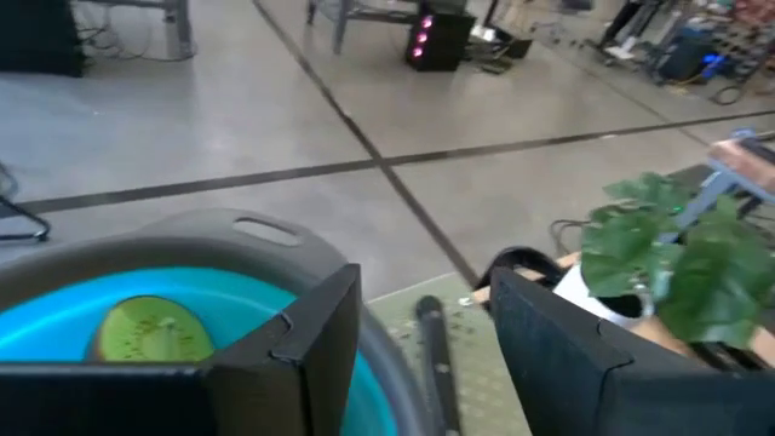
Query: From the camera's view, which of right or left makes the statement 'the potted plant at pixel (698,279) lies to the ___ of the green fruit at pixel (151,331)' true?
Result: Right
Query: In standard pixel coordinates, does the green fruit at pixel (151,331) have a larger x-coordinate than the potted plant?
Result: No
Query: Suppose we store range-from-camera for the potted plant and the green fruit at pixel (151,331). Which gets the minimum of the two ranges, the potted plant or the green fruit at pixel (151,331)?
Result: The green fruit
